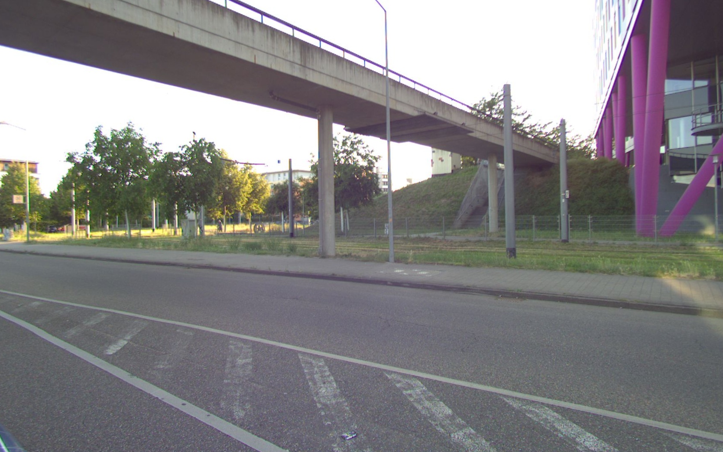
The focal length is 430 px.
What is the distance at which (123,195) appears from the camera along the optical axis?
26.6 metres

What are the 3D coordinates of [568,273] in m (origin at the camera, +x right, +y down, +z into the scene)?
(5.27, 1.16, 11.40)

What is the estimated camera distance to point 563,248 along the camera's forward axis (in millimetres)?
21356

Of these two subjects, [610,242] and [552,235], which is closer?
[610,242]

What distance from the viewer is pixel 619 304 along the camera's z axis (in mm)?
8098

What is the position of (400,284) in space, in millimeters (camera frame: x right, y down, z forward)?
(937, 1366, 10583)

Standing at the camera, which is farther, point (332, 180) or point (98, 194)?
point (98, 194)

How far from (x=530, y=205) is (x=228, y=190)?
3558cm

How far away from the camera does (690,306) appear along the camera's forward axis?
7.59 meters

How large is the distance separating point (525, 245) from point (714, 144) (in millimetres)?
17691

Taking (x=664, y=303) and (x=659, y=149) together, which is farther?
(x=659, y=149)

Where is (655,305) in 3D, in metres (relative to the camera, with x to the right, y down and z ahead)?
(5.03, 1.33, 7.78)

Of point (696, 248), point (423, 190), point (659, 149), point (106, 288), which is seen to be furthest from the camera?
point (423, 190)

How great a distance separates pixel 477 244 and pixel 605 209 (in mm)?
13219

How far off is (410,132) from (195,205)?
12681 millimetres

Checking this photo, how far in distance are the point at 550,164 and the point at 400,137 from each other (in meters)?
21.1

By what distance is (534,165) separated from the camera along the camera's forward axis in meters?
40.4

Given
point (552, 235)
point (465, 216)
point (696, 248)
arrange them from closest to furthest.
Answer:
point (696, 248) → point (552, 235) → point (465, 216)

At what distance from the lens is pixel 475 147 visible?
28.5 m

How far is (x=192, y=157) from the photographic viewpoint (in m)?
23.7

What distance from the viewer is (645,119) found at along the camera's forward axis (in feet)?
86.5

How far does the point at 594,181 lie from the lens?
34.8m

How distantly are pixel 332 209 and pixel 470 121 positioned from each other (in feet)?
38.0
